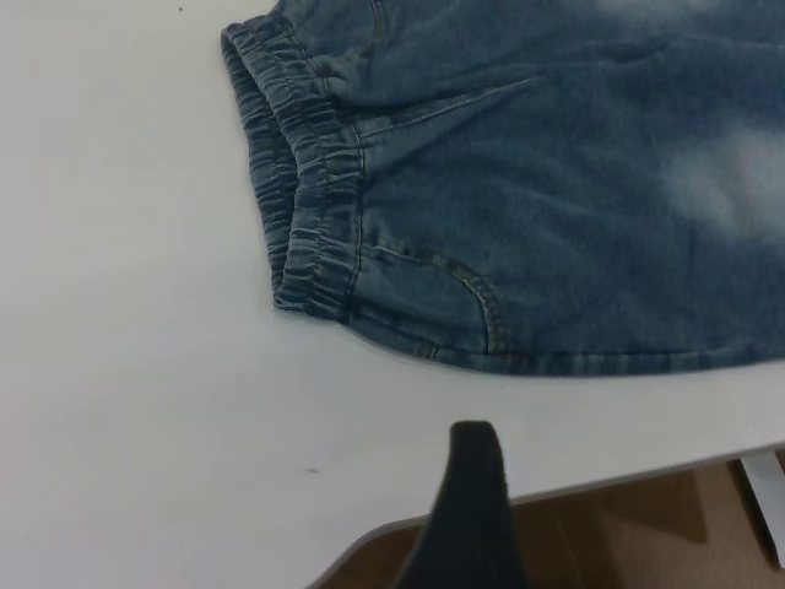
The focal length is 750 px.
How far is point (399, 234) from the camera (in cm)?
45.3
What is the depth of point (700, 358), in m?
0.432
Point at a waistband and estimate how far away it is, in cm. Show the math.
Location: (303, 152)
Edge pixels: (251, 177), (360, 154)
Size in the image = sqrt((360 - 251)^2 + (177 - 154)^2) = 111 px
Actual size ≈ 7.5 cm
Distance = focal length * actual size / size in the image = 750 * 7.5 / 111 = 50.7 cm
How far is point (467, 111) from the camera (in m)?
0.487
